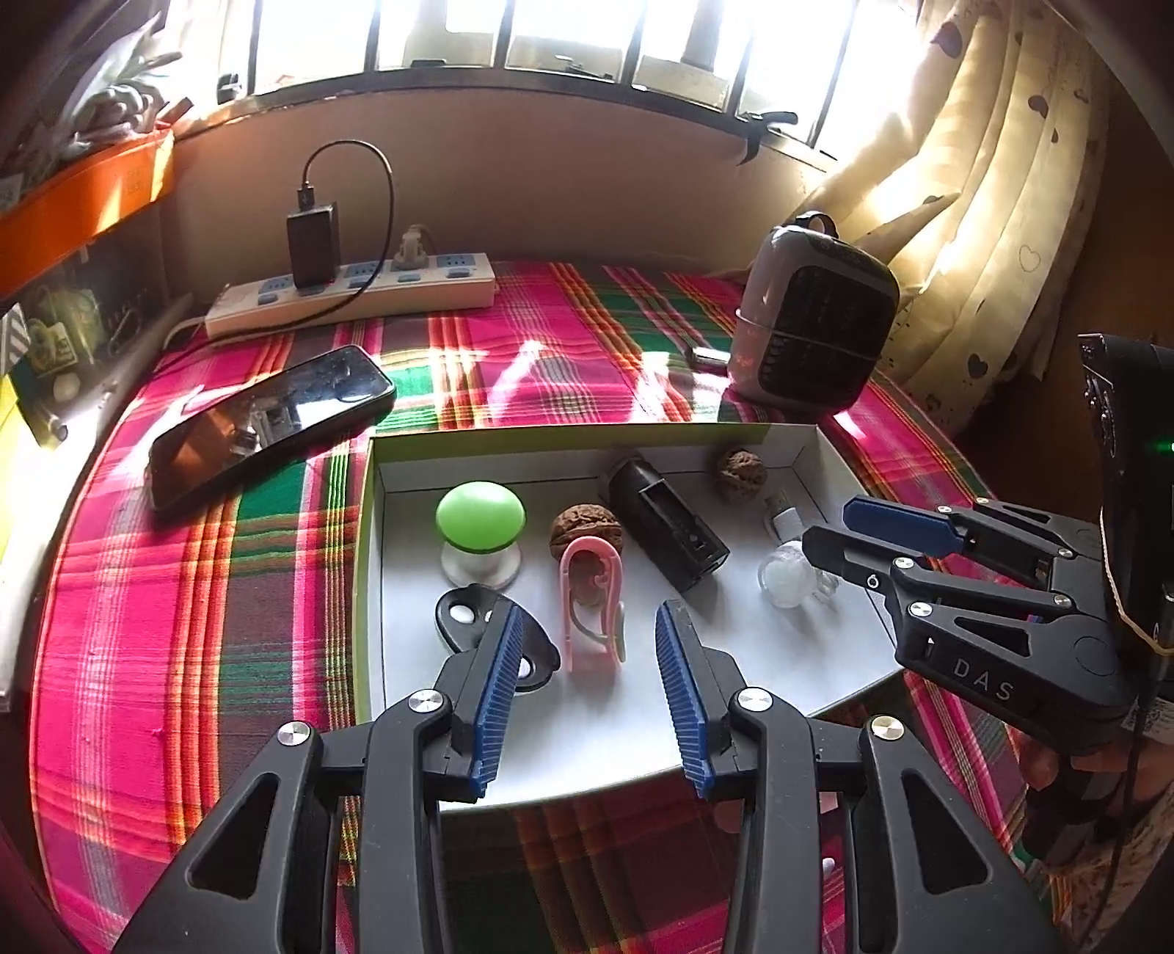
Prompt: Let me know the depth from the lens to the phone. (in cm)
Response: roughly 20.7 centimetres

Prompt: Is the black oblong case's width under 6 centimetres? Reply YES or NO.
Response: YES

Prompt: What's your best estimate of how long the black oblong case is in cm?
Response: roughly 6.4 centimetres

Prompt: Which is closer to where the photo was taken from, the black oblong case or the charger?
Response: the black oblong case

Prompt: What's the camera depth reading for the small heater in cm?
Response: roughly 25.4 centimetres

